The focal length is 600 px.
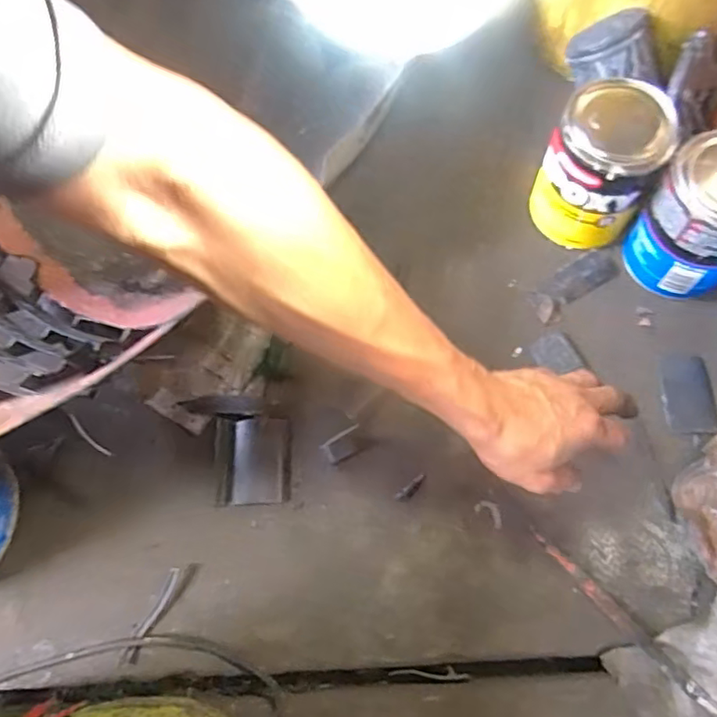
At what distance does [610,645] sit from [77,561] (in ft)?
1.504

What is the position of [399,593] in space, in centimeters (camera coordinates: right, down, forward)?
(3.6, 20.2, 49.6)

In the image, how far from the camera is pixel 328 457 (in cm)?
54.4

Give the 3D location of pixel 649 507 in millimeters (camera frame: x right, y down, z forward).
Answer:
(259, 134, 516)

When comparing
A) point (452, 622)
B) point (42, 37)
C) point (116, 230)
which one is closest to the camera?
point (42, 37)

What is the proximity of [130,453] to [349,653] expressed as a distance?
269mm

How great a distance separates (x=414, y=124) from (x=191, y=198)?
49.1cm

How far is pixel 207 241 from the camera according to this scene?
0.266m

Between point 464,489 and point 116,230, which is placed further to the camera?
point 464,489

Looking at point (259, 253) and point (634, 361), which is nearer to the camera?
point (259, 253)

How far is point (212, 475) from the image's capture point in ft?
1.799

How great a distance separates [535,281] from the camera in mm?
607

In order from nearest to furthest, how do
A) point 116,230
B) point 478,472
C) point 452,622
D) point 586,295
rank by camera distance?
point 116,230 < point 452,622 < point 478,472 < point 586,295

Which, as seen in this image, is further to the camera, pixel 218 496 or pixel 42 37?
pixel 218 496

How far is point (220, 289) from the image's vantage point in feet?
0.942

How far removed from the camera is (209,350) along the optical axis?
1.939ft

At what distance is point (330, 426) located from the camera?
552mm

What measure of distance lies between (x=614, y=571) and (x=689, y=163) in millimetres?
355

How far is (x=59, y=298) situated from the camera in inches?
21.08

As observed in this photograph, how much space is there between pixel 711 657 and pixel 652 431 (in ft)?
0.631

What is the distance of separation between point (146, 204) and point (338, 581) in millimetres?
366

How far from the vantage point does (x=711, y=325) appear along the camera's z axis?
22.66 inches

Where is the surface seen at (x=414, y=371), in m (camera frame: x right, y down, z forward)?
(0.031, 0.008, 0.332)
